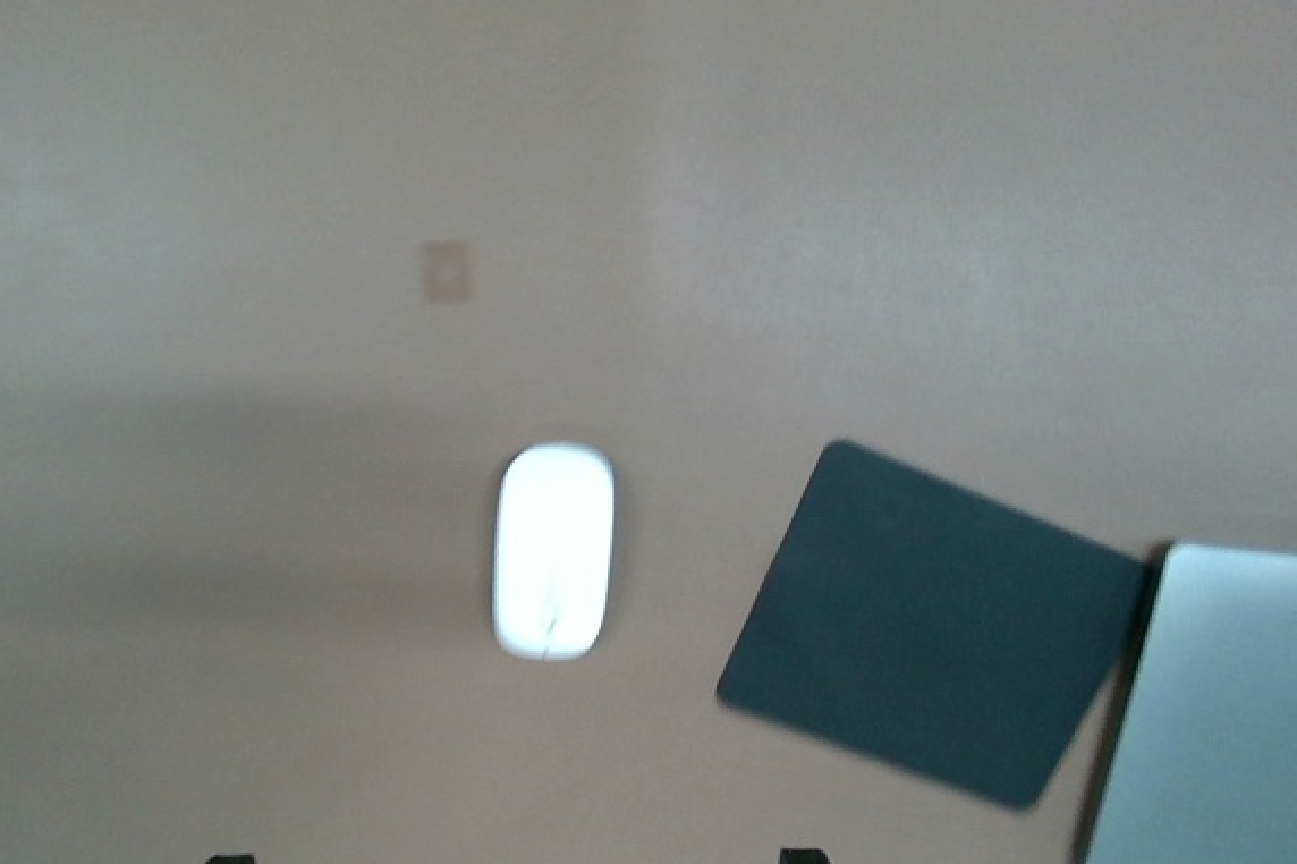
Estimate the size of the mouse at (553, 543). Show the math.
True size ≈ 12.0 cm
Edge pixels: (547, 659), (559, 442)
Size in the image = √((559 - 547)² + (659 - 442)²) = 217 px
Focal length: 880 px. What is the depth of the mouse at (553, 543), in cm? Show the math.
Depth = focal length × true size / size in the image = 880 × 12.0 / 217 = 48.7 cm
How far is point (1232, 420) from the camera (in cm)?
46.7
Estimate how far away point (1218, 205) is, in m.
0.442
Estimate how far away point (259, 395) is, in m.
0.455
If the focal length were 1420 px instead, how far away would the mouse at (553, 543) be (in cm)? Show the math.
Depth = focal length × true size / size in the image = 1420 × 12.0 / 217 = 78.5 cm
